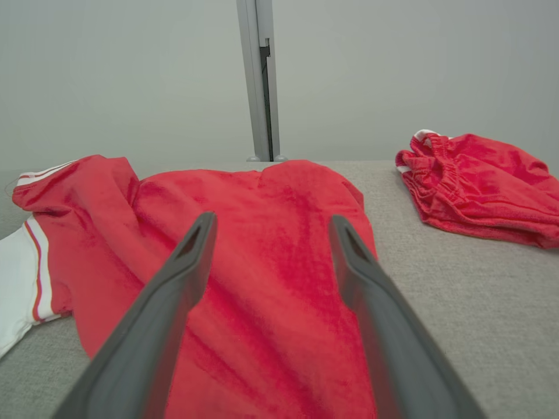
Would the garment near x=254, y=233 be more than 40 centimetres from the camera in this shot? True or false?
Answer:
false
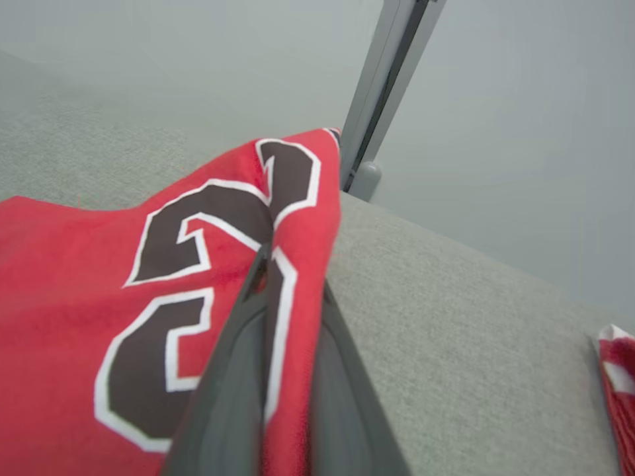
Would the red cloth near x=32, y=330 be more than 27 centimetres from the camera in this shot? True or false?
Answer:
false
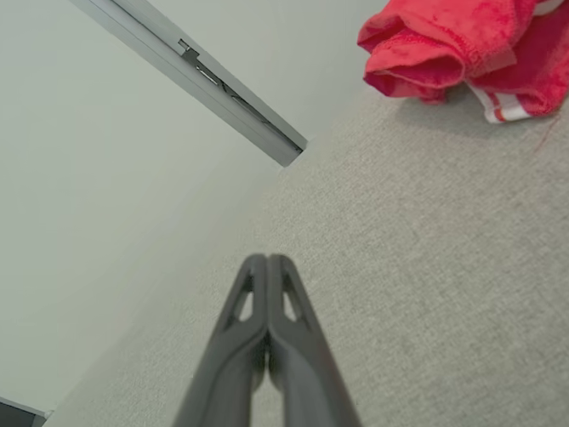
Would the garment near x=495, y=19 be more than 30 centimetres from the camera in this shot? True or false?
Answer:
false
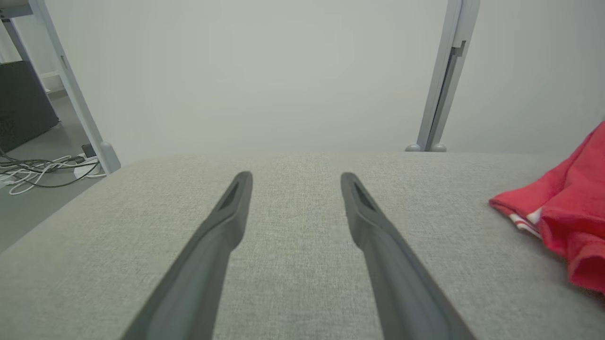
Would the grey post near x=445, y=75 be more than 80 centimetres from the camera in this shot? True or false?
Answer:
false
